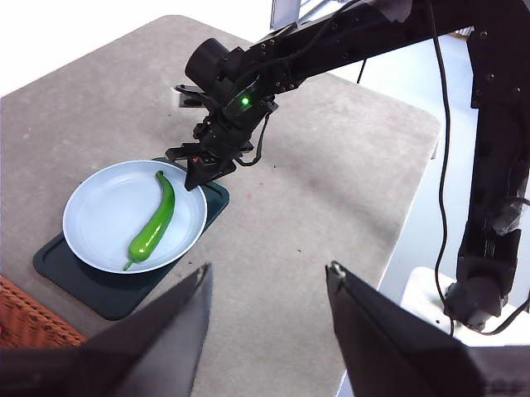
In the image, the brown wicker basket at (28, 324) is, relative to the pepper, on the left.
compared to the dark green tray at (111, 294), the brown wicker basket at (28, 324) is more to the left in this shot.
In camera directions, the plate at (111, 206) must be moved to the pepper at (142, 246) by 70 millimeters to the right, 56 millimeters down and 61 millimeters back.
